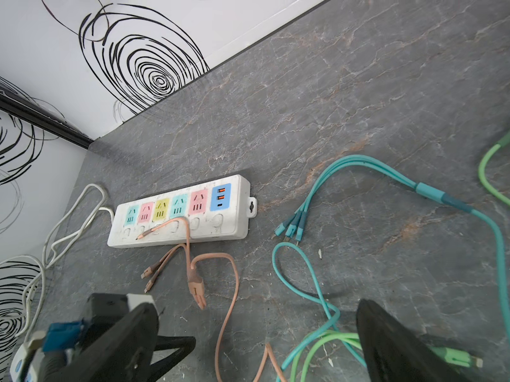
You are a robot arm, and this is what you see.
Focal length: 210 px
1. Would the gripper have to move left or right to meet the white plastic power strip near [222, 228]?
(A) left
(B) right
(A) left
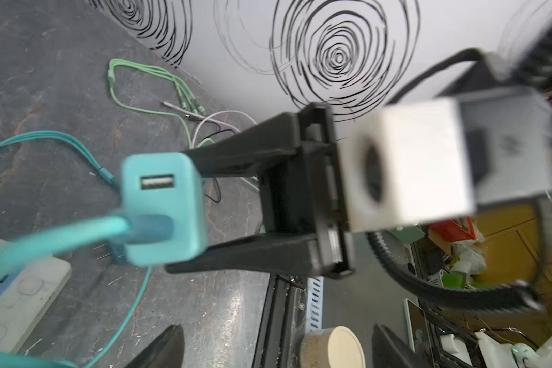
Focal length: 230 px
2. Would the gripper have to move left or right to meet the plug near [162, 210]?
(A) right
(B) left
(B) left
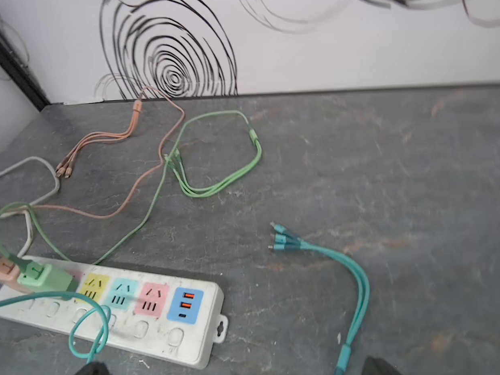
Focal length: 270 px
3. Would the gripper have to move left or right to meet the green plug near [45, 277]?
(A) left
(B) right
(A) left
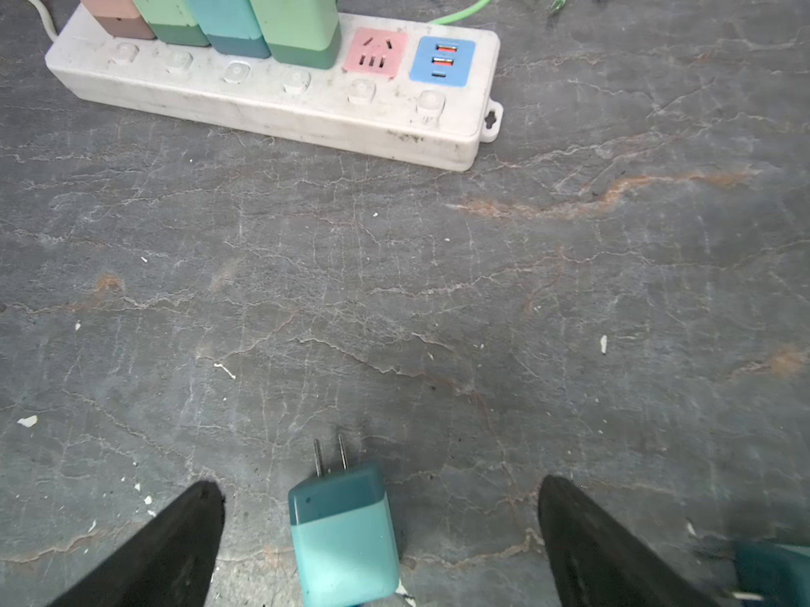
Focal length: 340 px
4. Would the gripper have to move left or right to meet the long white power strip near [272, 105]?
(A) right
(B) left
(B) left
